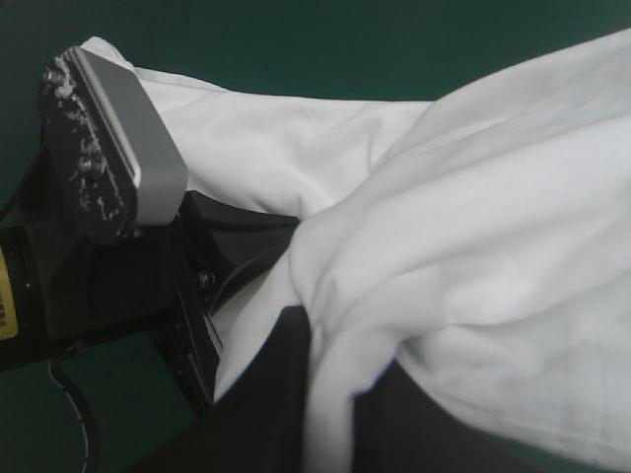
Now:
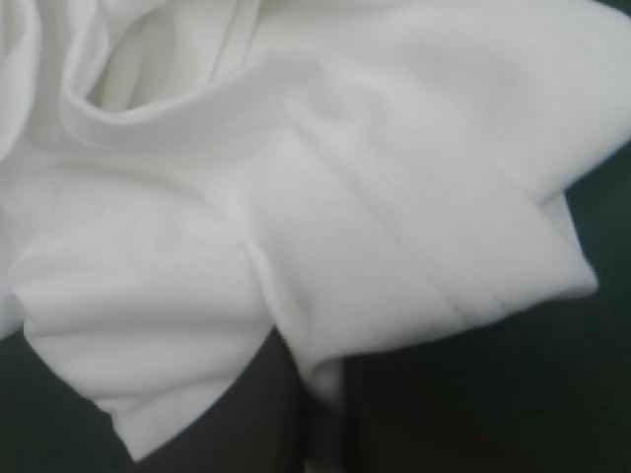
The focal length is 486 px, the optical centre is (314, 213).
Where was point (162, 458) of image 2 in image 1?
on the gripper
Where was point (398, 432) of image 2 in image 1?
on the gripper
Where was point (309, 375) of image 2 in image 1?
on the gripper
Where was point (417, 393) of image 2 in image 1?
on the gripper
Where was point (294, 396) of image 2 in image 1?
on the gripper
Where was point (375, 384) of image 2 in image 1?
on the gripper
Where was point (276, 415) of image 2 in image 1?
on the gripper
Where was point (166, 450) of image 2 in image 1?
on the gripper
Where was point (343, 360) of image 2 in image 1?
on the gripper
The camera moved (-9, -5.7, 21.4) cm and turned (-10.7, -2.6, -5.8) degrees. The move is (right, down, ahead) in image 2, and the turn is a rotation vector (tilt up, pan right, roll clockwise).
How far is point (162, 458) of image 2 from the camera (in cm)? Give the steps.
Match in image 1: it moves with the camera, so can't triangulate
Depth by eye ≈ 6.2 cm
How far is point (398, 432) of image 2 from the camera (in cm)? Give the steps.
Match in image 1: it moves with the camera, so can't triangulate
Depth by eye ≈ 6.8 cm
